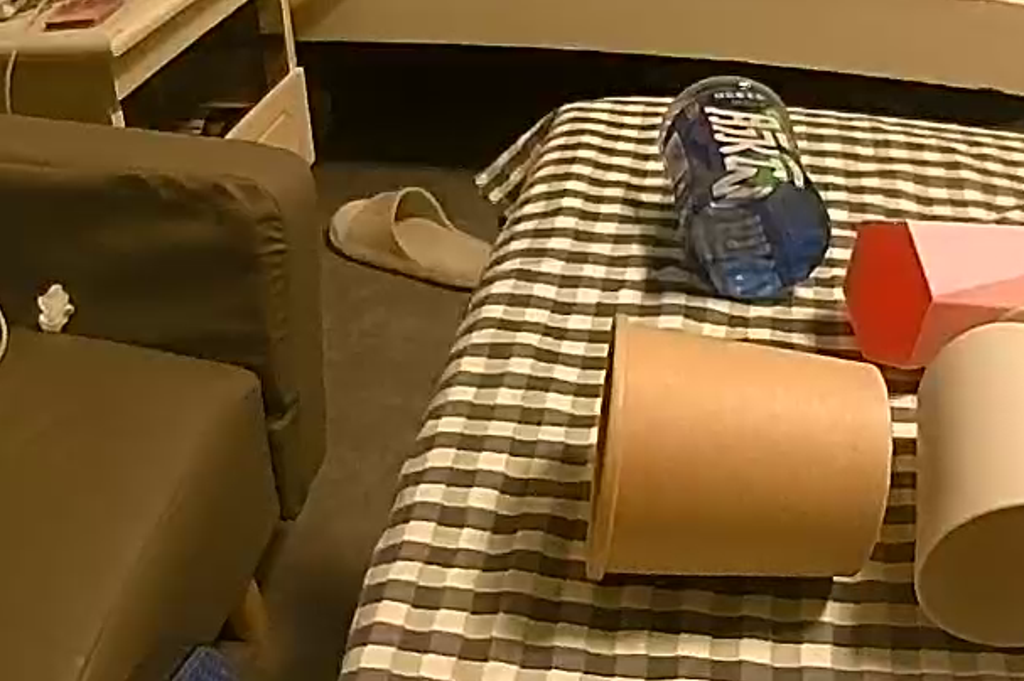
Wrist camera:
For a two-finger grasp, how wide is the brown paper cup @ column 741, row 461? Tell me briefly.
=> The brown paper cup @ column 741, row 461: about 9.0 cm.
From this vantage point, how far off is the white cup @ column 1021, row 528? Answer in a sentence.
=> I'd estimate 29.8 cm.
